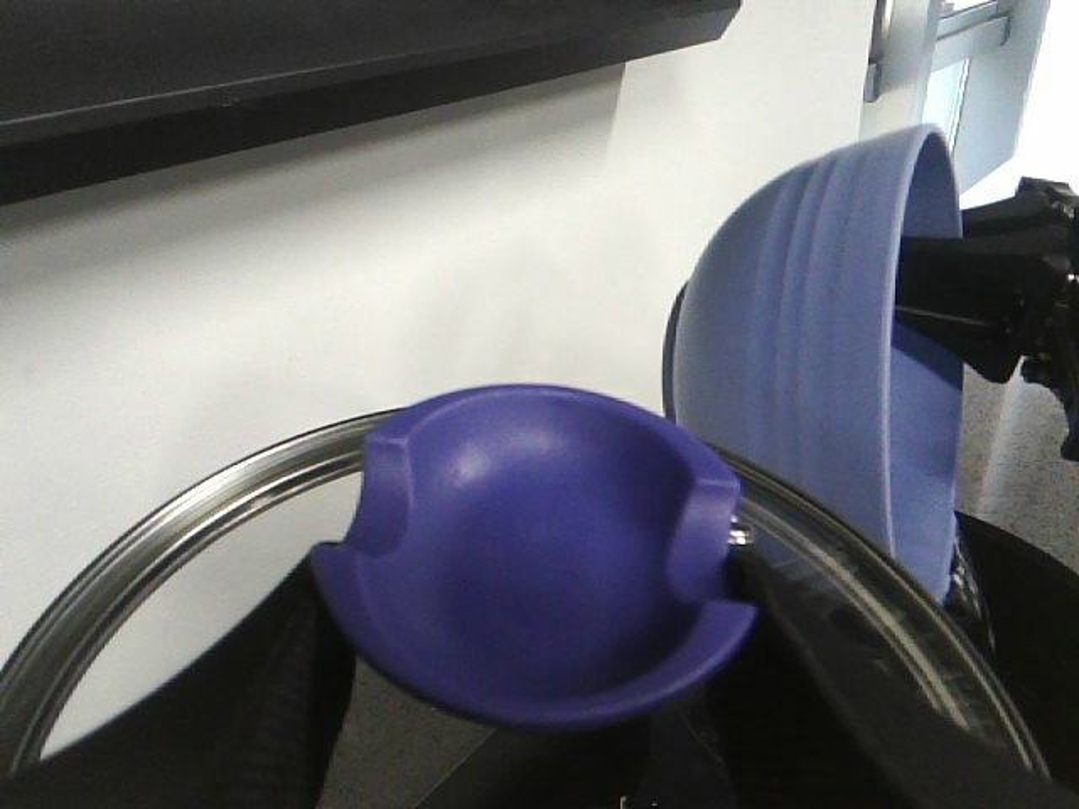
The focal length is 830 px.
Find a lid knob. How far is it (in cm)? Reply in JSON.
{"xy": [540, 565], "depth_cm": 11.6}
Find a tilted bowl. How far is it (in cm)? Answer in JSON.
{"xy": [810, 337], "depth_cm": 21.5}
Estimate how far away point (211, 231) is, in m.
0.341
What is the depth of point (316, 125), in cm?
29.9
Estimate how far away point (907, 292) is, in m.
0.325
